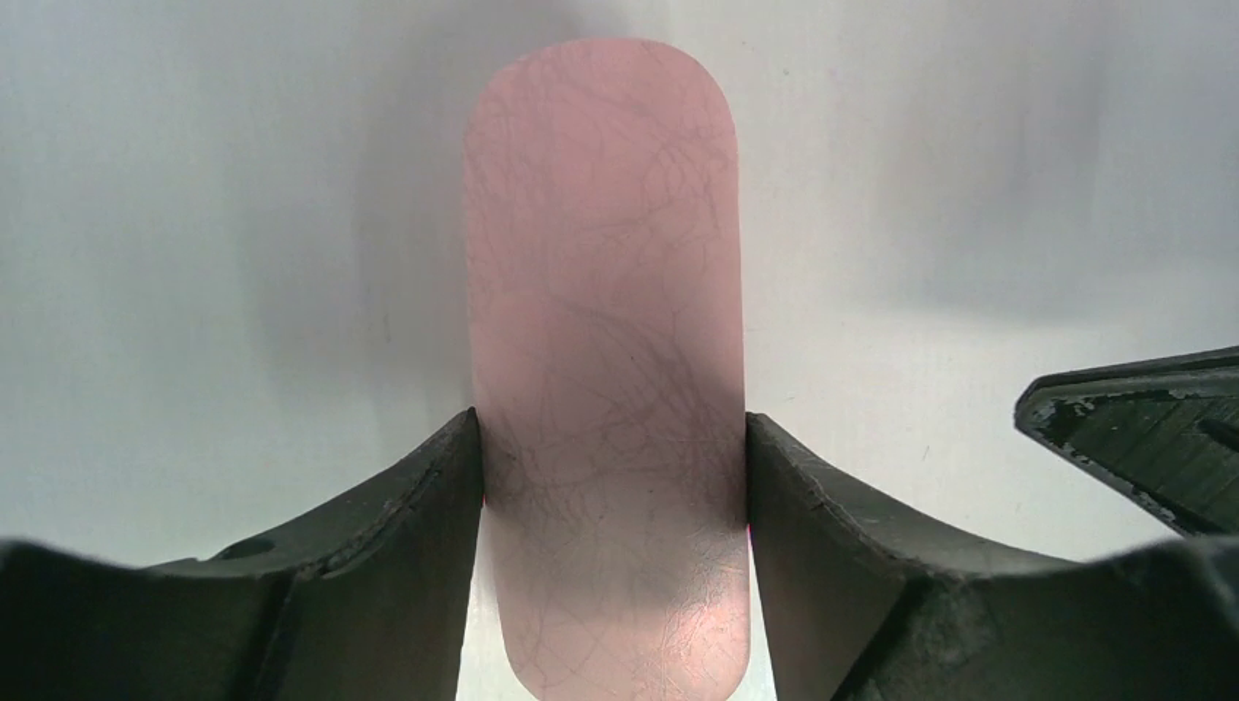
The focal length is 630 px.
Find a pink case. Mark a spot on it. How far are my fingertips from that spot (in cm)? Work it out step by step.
Where the fingertips would meet: at (615, 429), depth ≈ 14.9 cm
Pink case: at (607, 365), depth ≈ 12.8 cm
Forward = object depth - fingertip depth = 12.8 - 14.9 = -2.1 cm
Right of the fingertips ≈ -0.1 cm
Down from the fingertips ≈ -1.5 cm
Straight-line distance = √(forward² + right² + down²) = √((-2.1)² + (-0.1)² + (-1.5)²) = 2.6 cm
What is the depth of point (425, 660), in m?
0.099
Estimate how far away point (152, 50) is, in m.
0.130
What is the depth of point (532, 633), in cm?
13.9
